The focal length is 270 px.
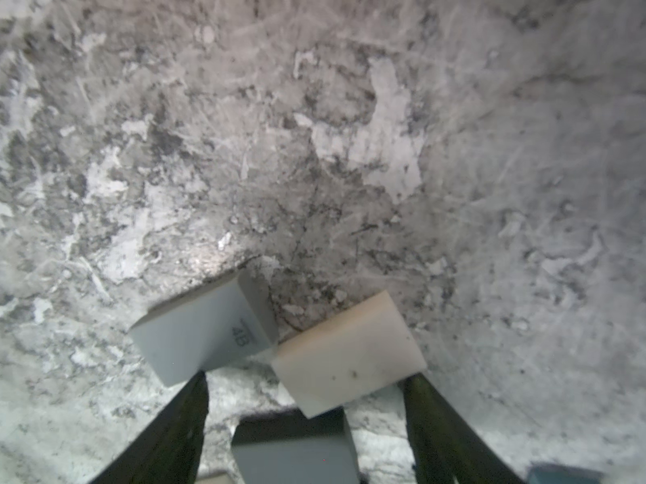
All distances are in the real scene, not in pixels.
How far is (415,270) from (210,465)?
11.9 centimetres

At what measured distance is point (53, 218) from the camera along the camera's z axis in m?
0.088

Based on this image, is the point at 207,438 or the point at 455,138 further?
the point at 207,438

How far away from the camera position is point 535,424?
0.102 metres

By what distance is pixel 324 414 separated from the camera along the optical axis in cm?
10.3

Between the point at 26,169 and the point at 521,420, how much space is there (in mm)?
189

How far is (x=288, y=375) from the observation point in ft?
0.298

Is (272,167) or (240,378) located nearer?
(272,167)

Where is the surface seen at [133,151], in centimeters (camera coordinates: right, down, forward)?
(-5.9, -2.6, 8.1)

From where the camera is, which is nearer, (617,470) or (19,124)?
(19,124)

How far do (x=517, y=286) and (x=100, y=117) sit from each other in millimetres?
137

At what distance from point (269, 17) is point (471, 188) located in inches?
2.76

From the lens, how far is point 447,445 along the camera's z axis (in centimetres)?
7.1

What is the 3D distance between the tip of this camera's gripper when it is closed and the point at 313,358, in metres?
0.016

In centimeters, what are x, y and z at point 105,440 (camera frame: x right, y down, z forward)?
(-9.8, 8.3, 11.8)

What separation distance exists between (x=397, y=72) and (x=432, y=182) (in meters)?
0.029

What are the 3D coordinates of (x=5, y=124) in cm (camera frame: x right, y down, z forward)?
(-10.2, -3.5, 8.0)

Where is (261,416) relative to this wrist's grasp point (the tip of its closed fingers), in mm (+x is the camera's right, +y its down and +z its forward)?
(-20, 17, 13)

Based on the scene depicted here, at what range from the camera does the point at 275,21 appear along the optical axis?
0.069 metres

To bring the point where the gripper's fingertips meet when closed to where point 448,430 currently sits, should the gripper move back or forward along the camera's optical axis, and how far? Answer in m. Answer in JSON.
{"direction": "back", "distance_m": 0.025}

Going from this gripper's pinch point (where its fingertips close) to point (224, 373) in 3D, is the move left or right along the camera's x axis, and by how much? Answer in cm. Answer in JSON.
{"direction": "left", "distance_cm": 3.3}

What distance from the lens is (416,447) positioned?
0.089 meters

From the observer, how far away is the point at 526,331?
9.2 centimetres

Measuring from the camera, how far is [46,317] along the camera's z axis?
100mm

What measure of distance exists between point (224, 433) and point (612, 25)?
0.560 feet
